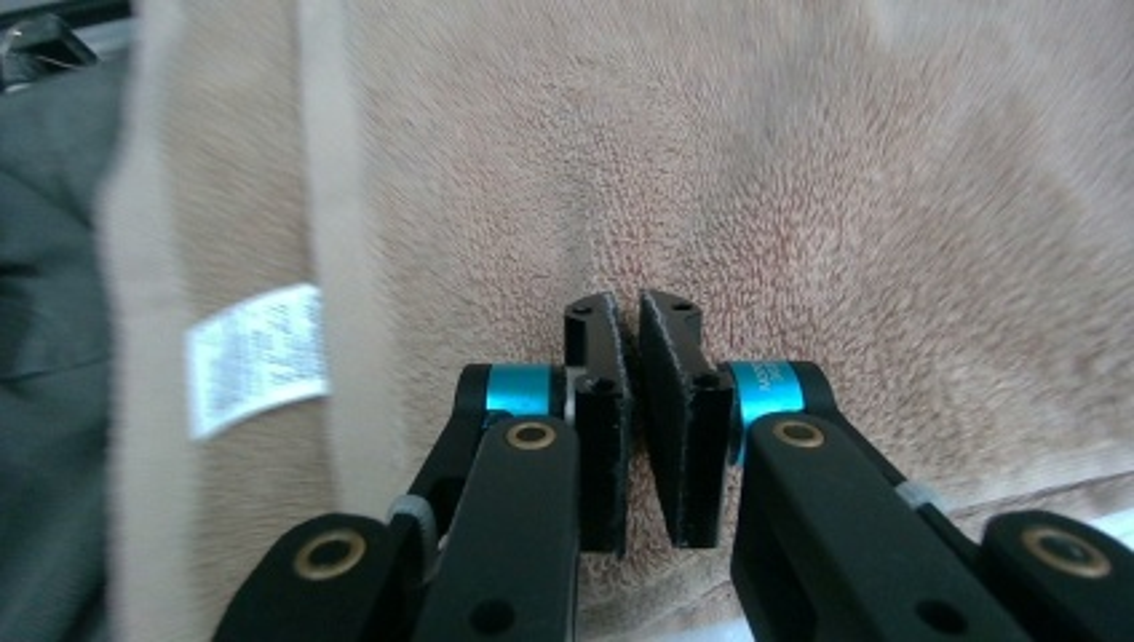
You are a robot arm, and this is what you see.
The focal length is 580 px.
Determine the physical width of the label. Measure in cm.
3.4
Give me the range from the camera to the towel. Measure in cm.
16.5
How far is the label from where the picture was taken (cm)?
15.0
